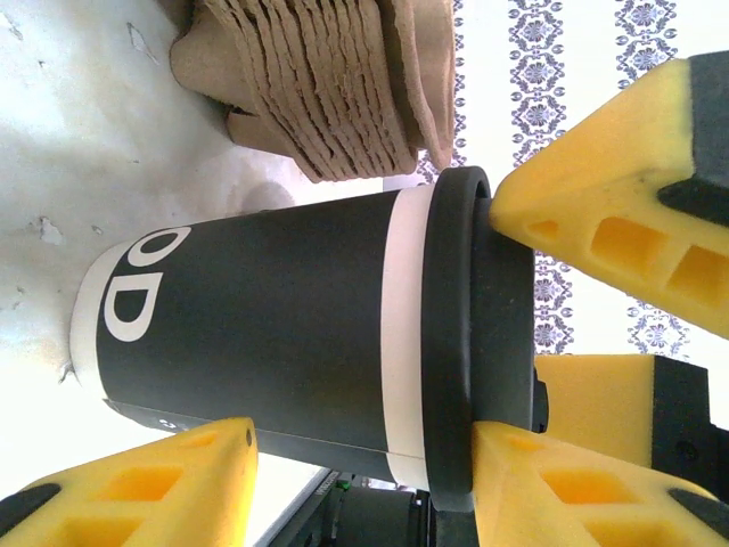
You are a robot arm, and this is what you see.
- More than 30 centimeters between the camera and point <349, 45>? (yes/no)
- no
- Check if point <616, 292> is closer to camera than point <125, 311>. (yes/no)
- no
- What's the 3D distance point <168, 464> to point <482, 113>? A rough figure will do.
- 64 centimeters
